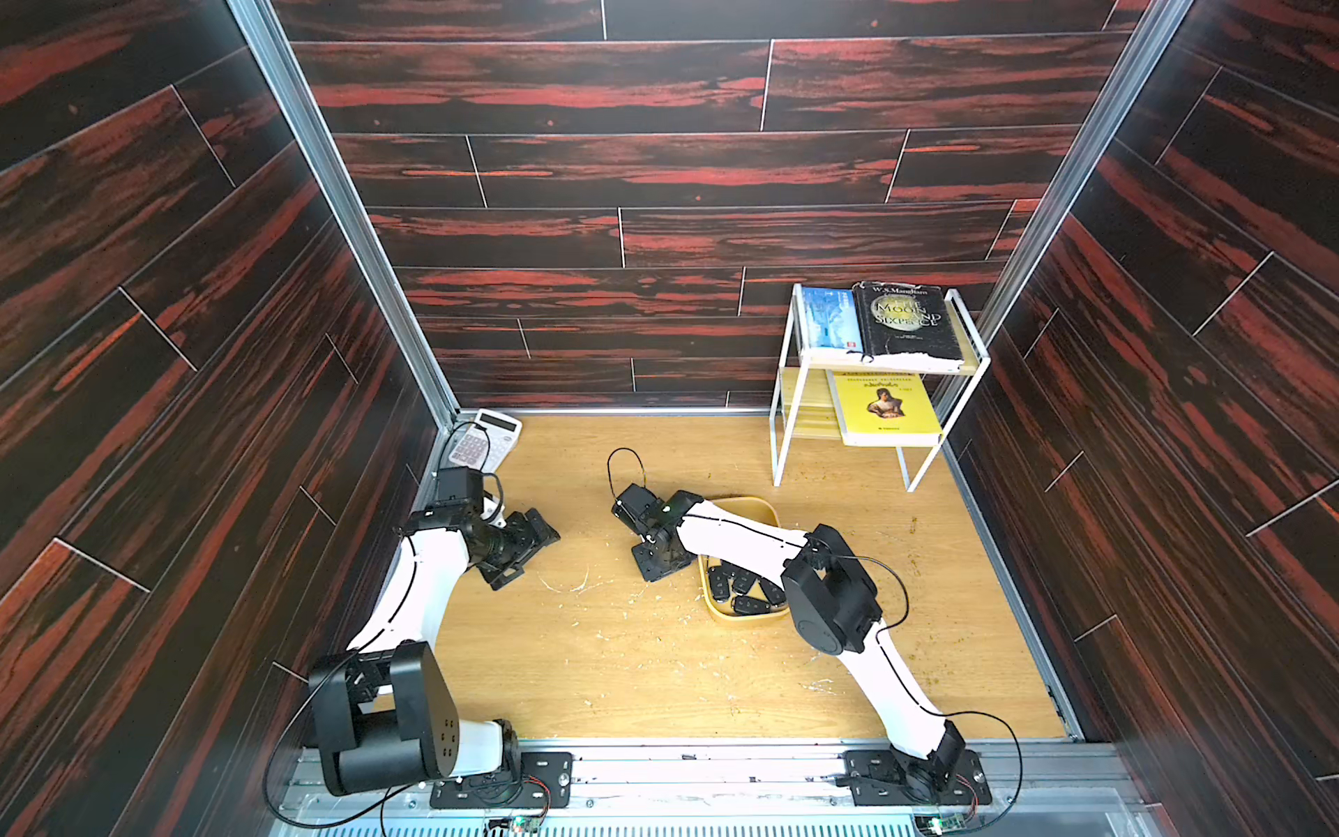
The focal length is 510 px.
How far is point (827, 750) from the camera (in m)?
0.793
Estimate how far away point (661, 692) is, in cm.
84.0
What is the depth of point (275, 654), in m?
0.726
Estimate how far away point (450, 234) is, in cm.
90.5
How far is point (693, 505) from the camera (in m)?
0.722
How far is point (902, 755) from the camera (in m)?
0.664
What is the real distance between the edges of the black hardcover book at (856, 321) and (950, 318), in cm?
16.0
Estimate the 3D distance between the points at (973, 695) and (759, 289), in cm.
79.4
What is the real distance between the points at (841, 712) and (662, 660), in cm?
29.8
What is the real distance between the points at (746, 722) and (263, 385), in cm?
86.1
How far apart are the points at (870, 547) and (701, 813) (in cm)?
55.6
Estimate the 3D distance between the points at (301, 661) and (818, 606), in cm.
76.3
